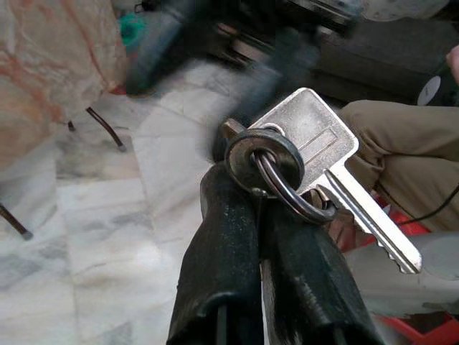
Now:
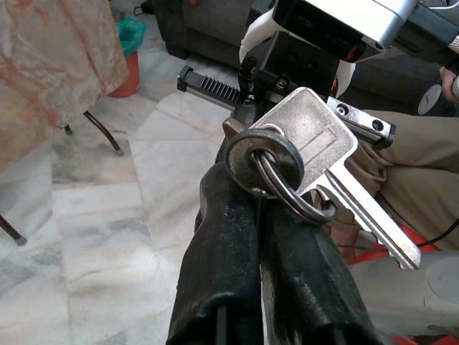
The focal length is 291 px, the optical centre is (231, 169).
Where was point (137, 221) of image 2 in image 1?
[140, 215]
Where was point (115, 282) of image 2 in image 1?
[120, 275]
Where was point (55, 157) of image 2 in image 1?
[59, 153]
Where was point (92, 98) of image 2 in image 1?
[94, 95]
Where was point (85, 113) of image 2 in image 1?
[88, 110]
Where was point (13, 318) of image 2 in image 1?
[22, 310]
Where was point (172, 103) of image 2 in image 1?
[174, 99]
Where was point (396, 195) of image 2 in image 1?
[395, 185]
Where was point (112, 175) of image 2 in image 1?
[116, 170]
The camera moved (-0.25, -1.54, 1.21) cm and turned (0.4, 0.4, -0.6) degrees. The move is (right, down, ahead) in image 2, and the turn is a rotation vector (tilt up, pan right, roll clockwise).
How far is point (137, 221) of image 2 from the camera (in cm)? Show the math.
Same point in image 1: (140, 215)
Lens distortion: small
Without the rotation = (140, 215) rotated by (-0.4, -0.4, 0.6) degrees = (137, 216)
Disparity in y = 216 − 221 = -5 px, too small to triangulate
Estimated depth ≈ 103.4 cm
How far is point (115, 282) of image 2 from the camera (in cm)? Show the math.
Same point in image 1: (120, 275)
Lens distortion: small
Without the rotation = (120, 275) rotated by (-0.4, -0.4, 0.6) degrees = (116, 276)
Disparity in y = 276 − 282 = -6 px, too small to triangulate
Estimated depth ≈ 89.6 cm
